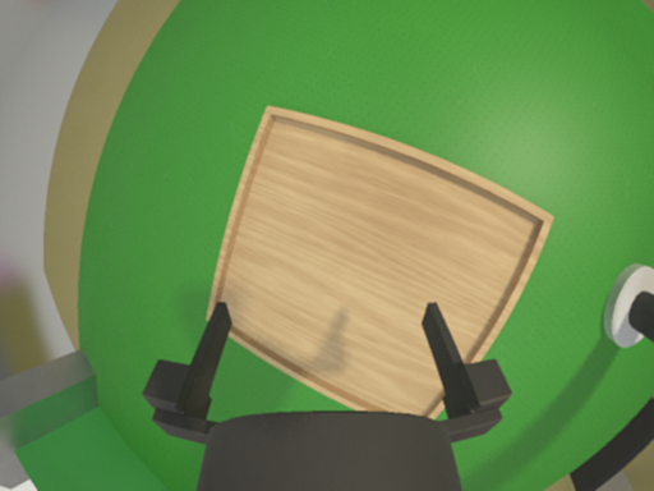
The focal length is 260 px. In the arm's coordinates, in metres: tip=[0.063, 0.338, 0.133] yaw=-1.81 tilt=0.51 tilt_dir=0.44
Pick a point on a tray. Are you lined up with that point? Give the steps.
Tray: at (368, 260)
Spot straight below the gripper: (369, 267)
Error right in the image ≈ -0.002 m
Error up in the image ≈ 0.007 m
Image right, in the arm's axes = (cos(yaw), sin(yaw)) = (cos(-1.81), sin(-1.81)) = (-0.237, -0.972)
Image up, in the arm's axes = (-sin(yaw), cos(yaw)) = (0.972, -0.237)
Move = error right × image right + error up × image up = -0.002 × (-0.237, -0.972) + 0.007 × (0.972, -0.237) = (0.007, 0.000) m
Target = tip + move = (0.063, 0.338) + (0.007, 0.000) = (0.070, 0.338) m
Distance to move = √(0.007² + 0.000²) = 0.007 m
Lined up (within 0.02 m)? 0.007 < 0.02, so yes
